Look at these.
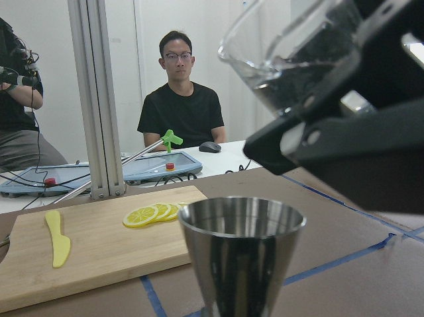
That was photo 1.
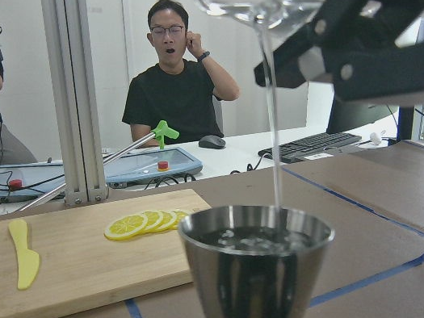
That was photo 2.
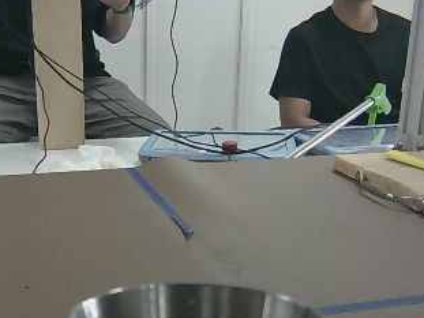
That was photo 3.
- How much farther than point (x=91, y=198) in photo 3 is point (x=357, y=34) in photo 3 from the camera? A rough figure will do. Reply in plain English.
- Looks like 139 cm.
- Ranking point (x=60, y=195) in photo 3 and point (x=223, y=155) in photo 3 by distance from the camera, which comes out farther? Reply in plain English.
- point (x=223, y=155) in photo 3
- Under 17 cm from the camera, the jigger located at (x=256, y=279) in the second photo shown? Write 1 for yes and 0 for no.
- 1
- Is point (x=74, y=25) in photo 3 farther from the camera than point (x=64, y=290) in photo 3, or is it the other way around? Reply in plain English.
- My answer is point (x=74, y=25) in photo 3.
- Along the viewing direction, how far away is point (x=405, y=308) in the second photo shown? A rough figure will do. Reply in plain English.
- Estimated at 37 cm.
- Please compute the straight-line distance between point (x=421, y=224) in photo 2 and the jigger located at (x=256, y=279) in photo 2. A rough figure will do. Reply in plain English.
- Close to 52 cm.
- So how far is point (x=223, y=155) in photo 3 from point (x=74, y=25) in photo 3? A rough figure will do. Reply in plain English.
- It's about 42 cm.
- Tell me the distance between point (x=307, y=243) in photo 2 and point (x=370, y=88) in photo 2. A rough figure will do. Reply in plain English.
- Roughly 7 cm.
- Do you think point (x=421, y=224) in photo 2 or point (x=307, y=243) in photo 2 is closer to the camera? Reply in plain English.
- Point (x=307, y=243) in photo 2 is closest.
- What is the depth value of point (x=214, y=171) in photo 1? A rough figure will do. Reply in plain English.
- Estimated at 112 cm.
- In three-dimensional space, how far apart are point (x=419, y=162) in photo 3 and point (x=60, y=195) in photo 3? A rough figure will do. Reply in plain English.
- Straight line: 39 cm.
